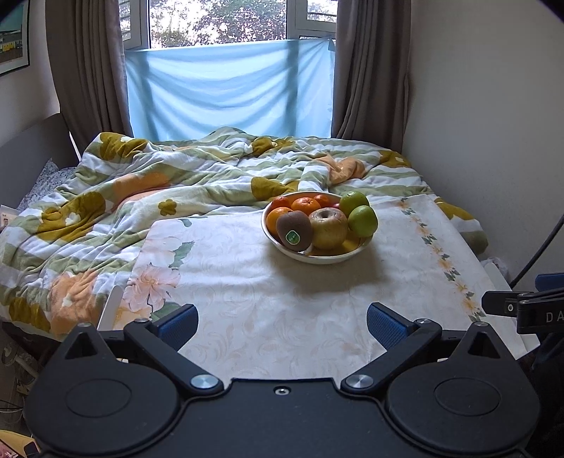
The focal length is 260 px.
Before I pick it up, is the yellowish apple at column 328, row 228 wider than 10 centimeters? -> no
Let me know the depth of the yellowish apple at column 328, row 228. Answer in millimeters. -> 395 millimeters
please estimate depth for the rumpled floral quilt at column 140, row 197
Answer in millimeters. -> 835 millimeters
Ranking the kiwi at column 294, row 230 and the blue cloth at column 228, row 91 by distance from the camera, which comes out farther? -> the blue cloth
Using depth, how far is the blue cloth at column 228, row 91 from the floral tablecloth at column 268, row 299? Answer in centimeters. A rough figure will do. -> 144 centimeters
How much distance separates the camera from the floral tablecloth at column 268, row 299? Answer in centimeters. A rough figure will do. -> 36 centimeters
